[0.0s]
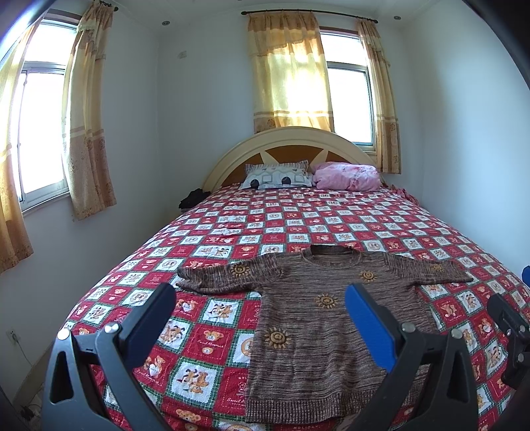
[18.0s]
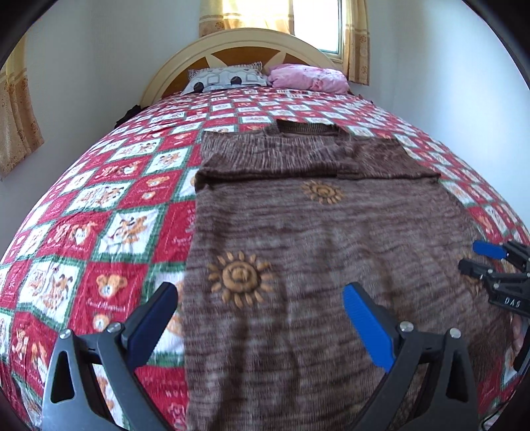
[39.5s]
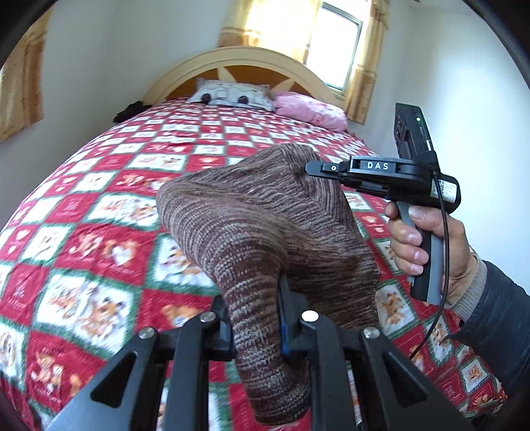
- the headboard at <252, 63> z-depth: 128 cm.
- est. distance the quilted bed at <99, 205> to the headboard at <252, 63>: 167 cm.
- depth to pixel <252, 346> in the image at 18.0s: 12 cm.
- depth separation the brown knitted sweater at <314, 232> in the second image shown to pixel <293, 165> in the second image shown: 8 cm.
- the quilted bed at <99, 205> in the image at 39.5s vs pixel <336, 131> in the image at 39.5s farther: Pixel <336, 131> in the image at 39.5s.
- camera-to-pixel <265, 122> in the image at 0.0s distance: 180 cm.
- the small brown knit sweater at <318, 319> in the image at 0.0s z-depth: 38 cm.
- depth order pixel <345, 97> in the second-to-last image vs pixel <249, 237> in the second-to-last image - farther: Pixel <345, 97> in the second-to-last image.
